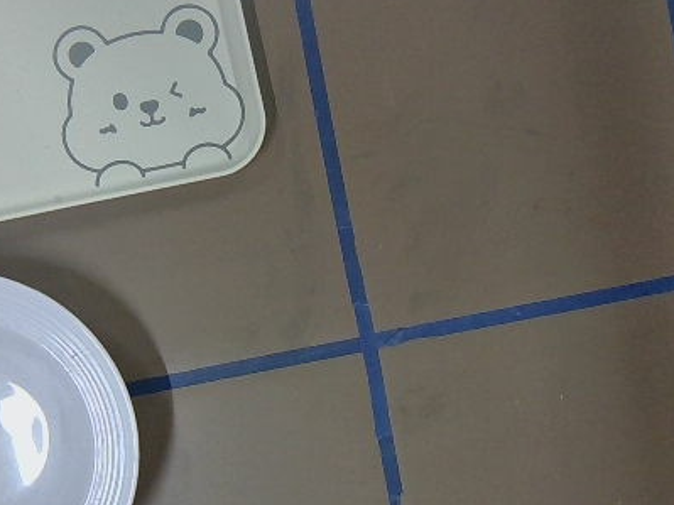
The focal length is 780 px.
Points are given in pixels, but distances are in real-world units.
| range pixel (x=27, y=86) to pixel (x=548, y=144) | 34 cm |
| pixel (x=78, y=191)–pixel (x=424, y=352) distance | 25 cm |
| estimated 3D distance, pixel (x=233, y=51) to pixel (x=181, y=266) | 14 cm |
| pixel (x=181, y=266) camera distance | 51 cm |
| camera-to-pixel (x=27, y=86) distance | 51 cm |
